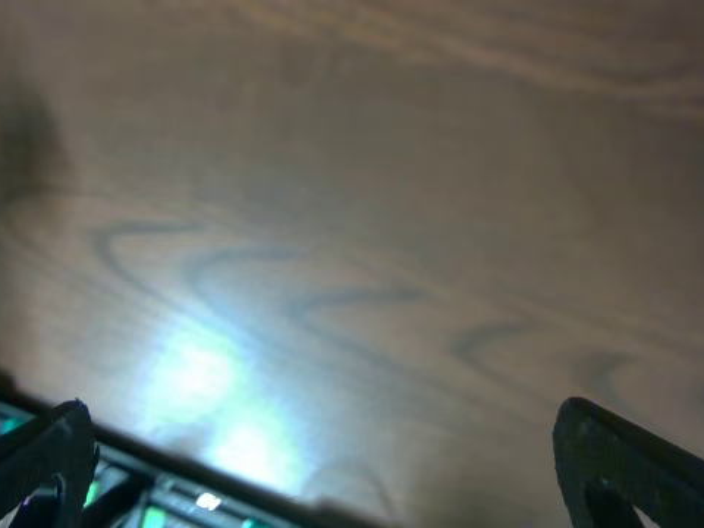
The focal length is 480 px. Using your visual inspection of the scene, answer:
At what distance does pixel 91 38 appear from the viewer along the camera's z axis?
1.374 ft

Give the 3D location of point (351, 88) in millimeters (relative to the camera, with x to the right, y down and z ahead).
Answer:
(-1, -144, 392)

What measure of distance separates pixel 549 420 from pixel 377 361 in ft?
0.447

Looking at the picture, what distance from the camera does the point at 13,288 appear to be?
428 millimetres

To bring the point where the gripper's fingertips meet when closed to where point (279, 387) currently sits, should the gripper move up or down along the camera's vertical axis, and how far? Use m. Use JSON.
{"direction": "down", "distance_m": 0.070}

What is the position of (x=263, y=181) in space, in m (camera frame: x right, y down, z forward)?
(-0.076, -0.070, 0.400)

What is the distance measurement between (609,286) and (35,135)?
51.2 cm

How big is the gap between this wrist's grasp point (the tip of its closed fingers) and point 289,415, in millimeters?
319

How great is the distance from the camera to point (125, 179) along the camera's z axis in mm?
415

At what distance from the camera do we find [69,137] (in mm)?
421

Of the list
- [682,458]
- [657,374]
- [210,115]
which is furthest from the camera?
[210,115]

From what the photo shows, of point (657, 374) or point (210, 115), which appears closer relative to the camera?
point (657, 374)

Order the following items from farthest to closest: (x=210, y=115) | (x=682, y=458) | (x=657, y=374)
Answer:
(x=210, y=115), (x=657, y=374), (x=682, y=458)

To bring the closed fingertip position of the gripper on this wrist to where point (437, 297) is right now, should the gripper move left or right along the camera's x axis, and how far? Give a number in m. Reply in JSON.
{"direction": "right", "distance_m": 0.075}

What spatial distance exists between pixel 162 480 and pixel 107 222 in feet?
0.756

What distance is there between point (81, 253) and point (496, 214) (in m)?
0.364

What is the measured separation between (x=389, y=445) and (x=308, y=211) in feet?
0.658

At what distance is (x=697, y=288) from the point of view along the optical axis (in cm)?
36.2

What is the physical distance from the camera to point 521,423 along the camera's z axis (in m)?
0.375

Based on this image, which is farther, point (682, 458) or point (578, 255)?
point (578, 255)

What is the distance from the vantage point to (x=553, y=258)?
1.226 feet

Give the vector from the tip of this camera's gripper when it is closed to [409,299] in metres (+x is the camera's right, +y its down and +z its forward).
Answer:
(0.053, -0.006, 0.291)

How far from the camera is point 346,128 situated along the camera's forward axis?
1.286ft

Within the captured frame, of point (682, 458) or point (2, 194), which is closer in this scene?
point (682, 458)

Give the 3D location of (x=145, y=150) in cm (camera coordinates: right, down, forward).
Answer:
(-18.5, -10.2, 41.2)

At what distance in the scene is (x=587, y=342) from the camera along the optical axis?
0.370 metres

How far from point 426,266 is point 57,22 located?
0.407 m
